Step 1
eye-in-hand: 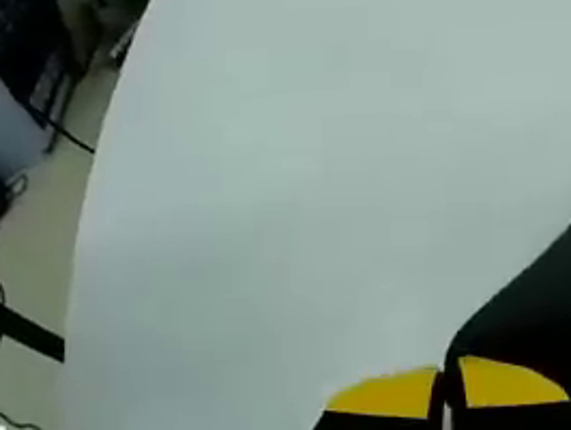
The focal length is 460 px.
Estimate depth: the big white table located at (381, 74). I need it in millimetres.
roughly 283 millimeters
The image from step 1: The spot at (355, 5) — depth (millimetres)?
roughly 335 millimeters
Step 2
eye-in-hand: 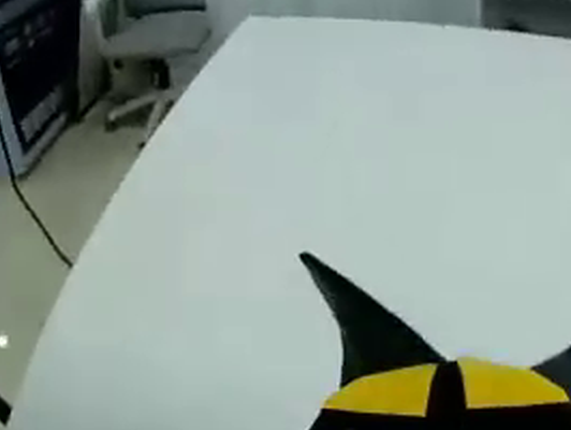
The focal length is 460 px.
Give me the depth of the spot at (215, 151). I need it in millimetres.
roughly 505 millimeters
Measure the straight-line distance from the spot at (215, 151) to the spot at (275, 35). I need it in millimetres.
roughly 406 millimeters
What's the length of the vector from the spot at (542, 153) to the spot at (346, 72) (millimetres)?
roughly 323 millimeters
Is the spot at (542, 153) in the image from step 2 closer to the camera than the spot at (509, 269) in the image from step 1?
no
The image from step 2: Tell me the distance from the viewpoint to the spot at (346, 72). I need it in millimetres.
roughly 665 millimeters
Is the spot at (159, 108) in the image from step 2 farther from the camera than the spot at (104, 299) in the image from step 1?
yes
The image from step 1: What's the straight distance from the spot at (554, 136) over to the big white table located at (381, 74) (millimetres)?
roughly 121 millimeters
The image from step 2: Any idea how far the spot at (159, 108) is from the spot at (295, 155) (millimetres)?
roughly 1679 millimeters
